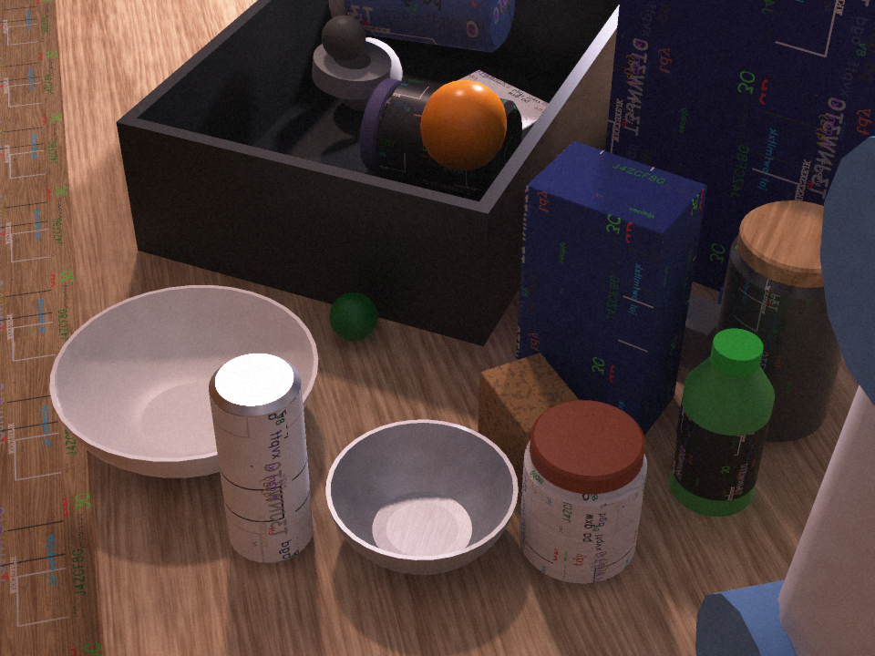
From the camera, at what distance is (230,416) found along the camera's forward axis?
2.521 ft

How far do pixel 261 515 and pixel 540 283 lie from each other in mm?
235

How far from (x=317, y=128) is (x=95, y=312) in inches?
11.88

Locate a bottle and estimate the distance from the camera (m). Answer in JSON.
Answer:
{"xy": [722, 427], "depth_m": 0.832}

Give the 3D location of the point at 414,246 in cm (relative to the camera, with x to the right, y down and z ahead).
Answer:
(-1.7, -5.9, 97.9)

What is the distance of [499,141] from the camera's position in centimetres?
104.9

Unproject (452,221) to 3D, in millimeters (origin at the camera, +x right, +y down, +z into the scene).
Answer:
(10, -74, 951)

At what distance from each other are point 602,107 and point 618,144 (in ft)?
0.448

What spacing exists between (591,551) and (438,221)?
26.8 centimetres

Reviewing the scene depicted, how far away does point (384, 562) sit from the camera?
0.808 m

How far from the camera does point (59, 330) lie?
236.7 cm

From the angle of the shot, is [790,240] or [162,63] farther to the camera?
[162,63]

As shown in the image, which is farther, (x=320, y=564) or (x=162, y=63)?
(x=162, y=63)

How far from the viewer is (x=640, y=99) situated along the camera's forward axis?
1.006 meters

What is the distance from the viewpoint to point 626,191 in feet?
2.775

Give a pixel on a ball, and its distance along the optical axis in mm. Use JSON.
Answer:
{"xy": [353, 316], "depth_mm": 990}

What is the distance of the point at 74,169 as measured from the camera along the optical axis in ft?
3.905

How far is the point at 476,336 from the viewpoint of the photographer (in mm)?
1008

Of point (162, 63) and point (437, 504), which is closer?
point (437, 504)
